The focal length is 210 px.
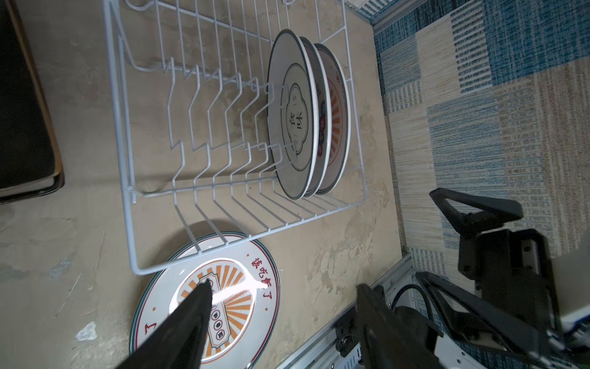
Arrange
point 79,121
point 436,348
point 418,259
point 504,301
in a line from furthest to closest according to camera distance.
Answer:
point 418,259
point 436,348
point 79,121
point 504,301

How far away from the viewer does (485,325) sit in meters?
0.169

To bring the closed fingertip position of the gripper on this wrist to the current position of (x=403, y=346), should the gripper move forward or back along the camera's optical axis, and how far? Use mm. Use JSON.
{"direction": "back", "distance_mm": 31}

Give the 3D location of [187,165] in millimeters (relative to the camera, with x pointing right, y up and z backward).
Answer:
(-135, 17, -290)

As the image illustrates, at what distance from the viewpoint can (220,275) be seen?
0.986 ft

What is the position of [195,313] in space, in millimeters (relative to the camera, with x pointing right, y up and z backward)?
(-32, -46, -75)

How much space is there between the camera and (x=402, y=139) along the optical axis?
68.4cm

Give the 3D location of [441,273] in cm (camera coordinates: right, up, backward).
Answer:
(49.1, -27.6, -63.8)

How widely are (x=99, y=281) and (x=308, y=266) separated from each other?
0.319 m

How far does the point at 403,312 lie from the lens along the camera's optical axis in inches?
16.36

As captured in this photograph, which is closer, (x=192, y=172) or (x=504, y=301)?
(x=504, y=301)

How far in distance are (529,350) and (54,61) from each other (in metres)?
0.491

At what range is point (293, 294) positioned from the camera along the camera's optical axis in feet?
1.269

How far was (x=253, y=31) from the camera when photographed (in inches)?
14.82

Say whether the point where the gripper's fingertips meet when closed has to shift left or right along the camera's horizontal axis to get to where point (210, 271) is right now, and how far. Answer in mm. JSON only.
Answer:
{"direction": "left", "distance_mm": 102}

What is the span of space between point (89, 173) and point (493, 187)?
808mm

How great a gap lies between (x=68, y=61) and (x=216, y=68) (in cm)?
17.0

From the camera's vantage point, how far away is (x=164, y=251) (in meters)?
0.266

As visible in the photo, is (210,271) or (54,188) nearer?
(54,188)

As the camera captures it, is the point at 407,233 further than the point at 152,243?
Yes

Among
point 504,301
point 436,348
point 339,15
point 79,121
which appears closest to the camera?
point 504,301

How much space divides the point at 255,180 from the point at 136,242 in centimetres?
17.9

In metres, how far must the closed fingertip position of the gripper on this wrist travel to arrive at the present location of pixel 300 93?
0.215

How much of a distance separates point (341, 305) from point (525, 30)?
2.318ft

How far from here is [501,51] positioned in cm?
49.1

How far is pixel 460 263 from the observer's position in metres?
0.244

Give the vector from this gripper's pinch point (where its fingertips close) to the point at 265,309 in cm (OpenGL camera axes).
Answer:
(-2.7, -14.7, -23.9)
